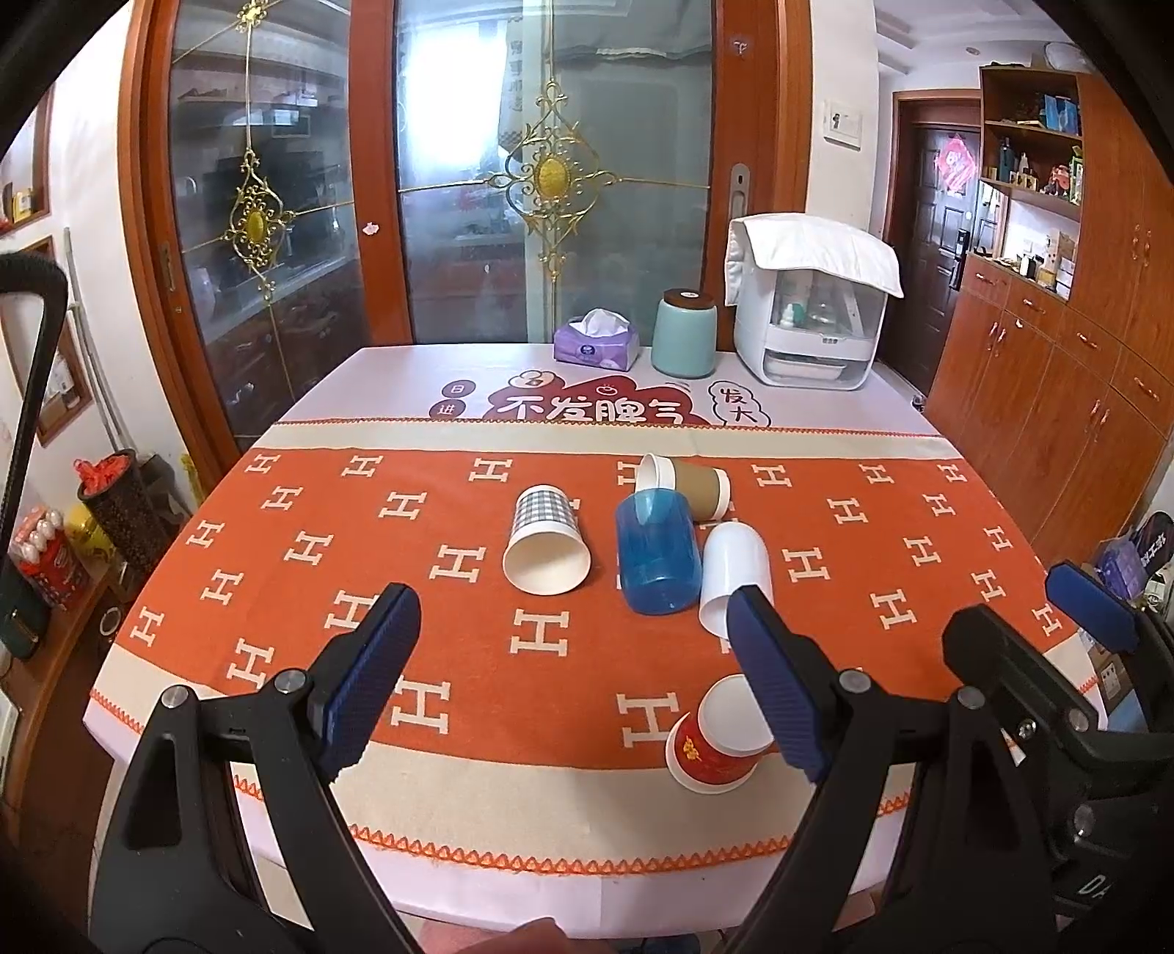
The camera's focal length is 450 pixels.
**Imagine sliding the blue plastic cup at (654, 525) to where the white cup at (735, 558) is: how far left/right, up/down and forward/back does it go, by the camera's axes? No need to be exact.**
Right 0.06 metres, down 0.02 metres and back 0.04 metres.

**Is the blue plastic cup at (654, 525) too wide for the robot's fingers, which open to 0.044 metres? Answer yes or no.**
Yes.

